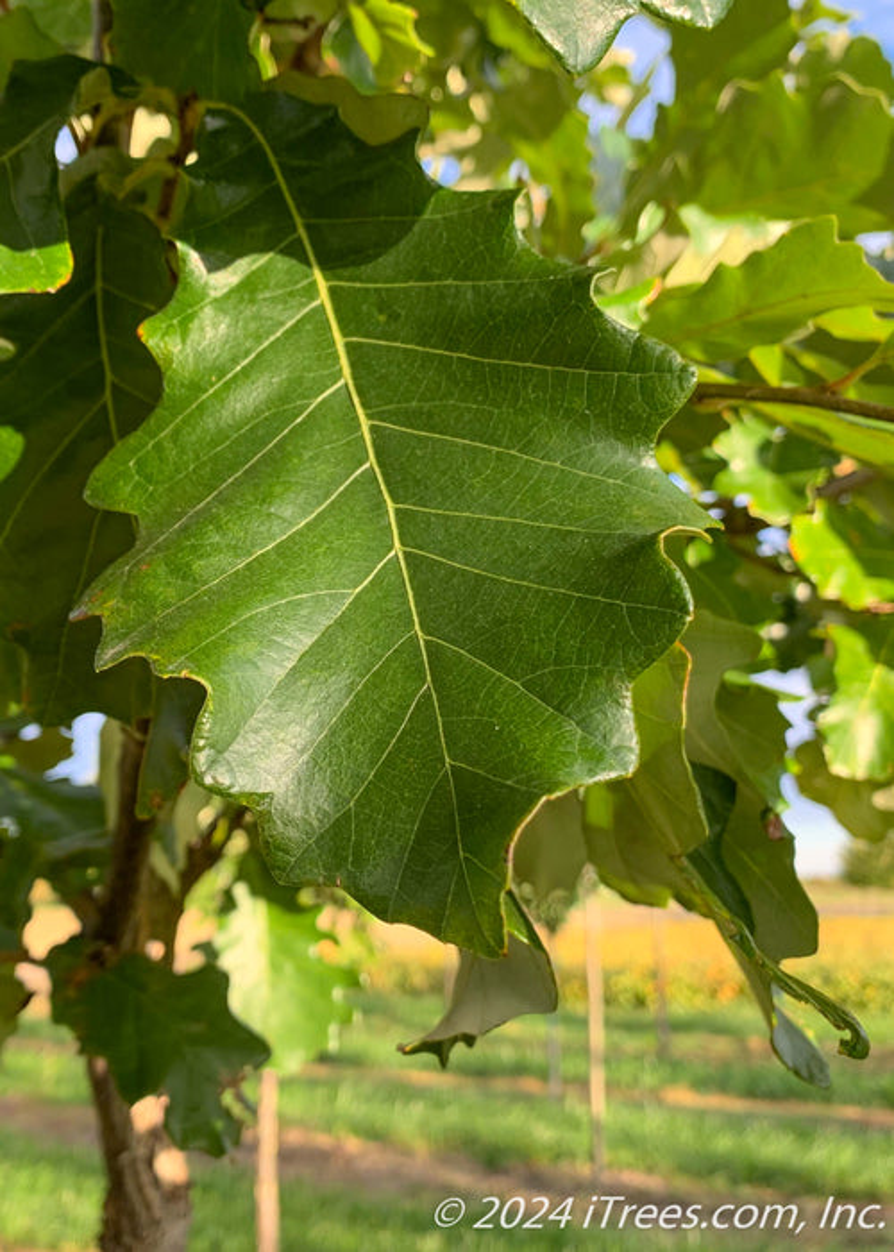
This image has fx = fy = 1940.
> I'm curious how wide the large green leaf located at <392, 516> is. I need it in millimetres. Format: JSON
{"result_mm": 104}
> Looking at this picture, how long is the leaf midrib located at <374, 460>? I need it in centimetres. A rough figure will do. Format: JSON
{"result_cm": 17}
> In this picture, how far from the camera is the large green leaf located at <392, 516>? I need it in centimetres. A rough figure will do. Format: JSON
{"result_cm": 36}
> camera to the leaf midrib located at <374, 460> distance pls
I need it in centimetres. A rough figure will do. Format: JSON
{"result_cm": 36}
